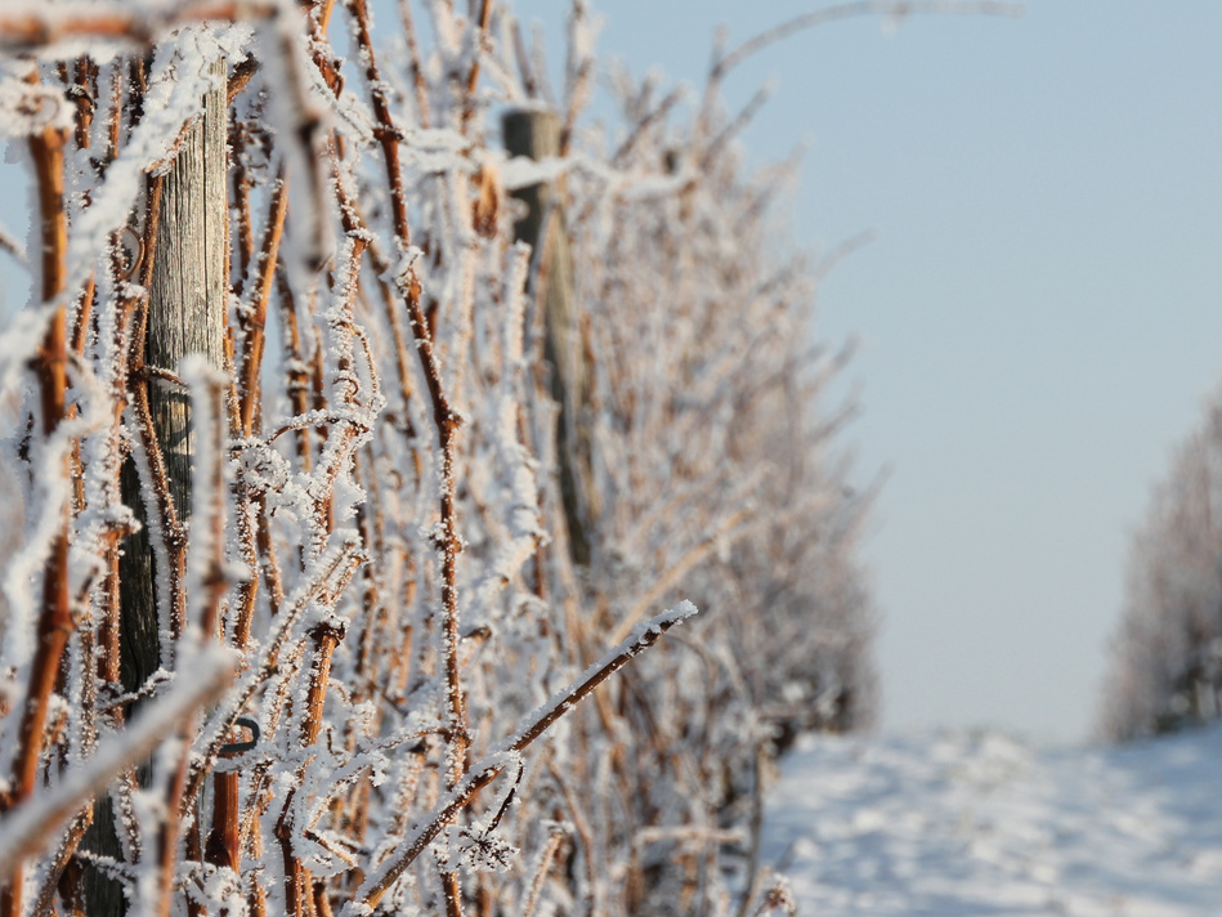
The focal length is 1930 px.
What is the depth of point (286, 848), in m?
1.787
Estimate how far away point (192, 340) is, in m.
1.925
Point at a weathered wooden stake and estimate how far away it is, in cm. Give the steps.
Location: (558, 321)
Endpoints: (529, 107), (587, 567)
Size in the image = sqrt((587 - 529)**2 + (567 - 107)**2) = 464 px
Physical size ~ 85.0 cm
Distance = focal length * physical size / size in the image = 1930 * 85.0 / 464 = 353.6 cm
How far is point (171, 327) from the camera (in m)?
1.919
